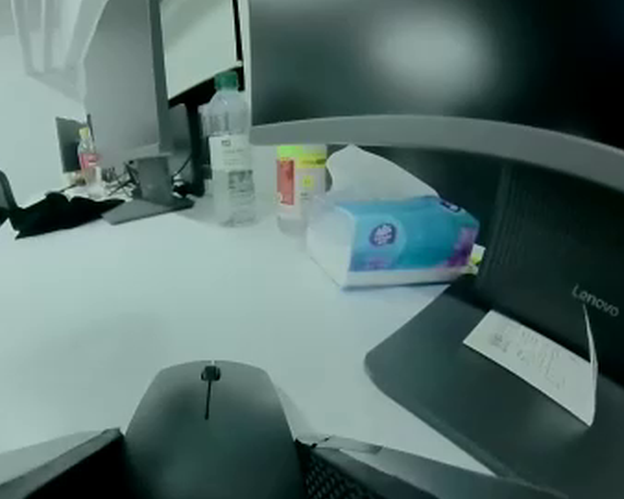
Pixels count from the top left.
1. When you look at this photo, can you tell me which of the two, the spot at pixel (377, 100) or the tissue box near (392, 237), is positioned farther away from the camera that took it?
the tissue box near (392, 237)
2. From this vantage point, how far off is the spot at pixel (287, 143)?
around 218 millimetres
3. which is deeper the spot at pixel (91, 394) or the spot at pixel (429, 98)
the spot at pixel (429, 98)
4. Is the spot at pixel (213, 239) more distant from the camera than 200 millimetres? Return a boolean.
true
